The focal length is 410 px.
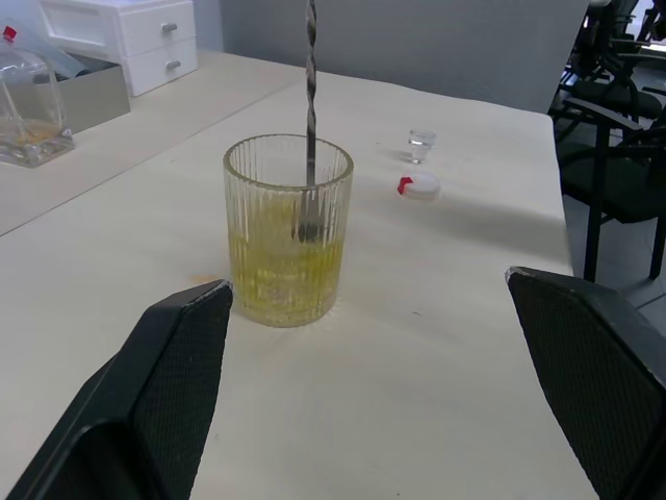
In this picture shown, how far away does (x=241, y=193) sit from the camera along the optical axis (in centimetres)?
21.1

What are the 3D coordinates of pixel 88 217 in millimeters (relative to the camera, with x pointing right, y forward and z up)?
(-194, 322, 24)

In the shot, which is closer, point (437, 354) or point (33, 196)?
point (437, 354)

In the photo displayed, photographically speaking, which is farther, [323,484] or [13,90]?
[13,90]

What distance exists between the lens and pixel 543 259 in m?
0.331

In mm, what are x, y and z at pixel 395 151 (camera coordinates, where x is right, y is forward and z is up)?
(70, 472, 110)

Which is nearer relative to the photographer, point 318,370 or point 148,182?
point 318,370

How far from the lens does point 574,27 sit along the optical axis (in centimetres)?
62.2

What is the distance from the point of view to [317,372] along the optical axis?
8.90 inches

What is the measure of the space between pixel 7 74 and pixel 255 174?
267mm

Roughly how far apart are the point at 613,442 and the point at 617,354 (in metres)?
0.014

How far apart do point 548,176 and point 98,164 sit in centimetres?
47.0

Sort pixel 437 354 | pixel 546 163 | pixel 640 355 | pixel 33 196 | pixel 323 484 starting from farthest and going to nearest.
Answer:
pixel 546 163, pixel 33 196, pixel 437 354, pixel 323 484, pixel 640 355

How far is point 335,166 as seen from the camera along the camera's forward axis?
0.808 ft

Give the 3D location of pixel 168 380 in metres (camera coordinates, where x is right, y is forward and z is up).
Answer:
(-0.026, 0.064, -0.021)

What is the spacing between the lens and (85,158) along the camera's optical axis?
1.298 ft

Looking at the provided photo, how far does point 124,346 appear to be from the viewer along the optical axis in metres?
0.066

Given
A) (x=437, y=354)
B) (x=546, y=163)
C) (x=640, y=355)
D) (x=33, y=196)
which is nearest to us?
(x=640, y=355)

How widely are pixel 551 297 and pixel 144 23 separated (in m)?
0.577

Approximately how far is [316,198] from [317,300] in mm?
67

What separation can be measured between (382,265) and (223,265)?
0.115m

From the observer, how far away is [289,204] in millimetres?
205

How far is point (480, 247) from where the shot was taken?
33.7 centimetres
